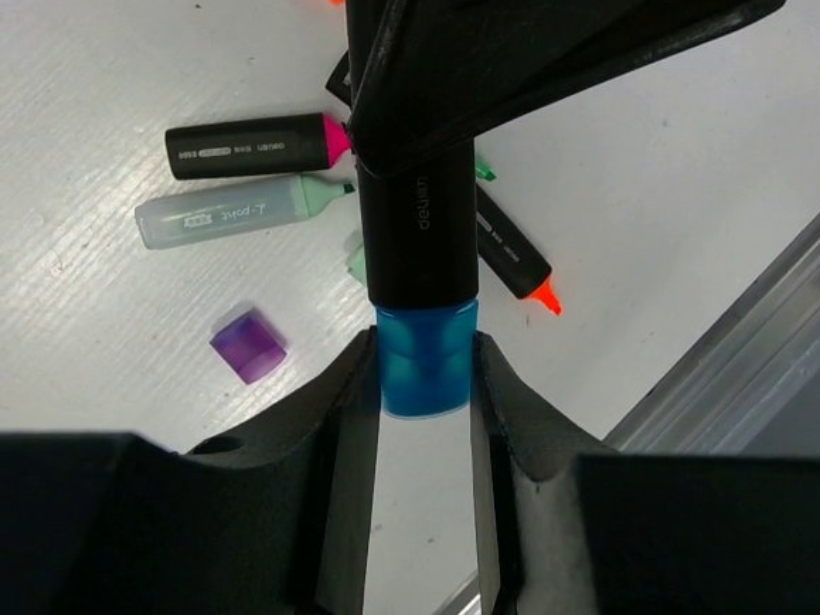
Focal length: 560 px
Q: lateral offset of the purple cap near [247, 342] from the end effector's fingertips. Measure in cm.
Left 10.2 cm
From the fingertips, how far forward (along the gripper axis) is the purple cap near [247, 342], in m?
About 0.075 m
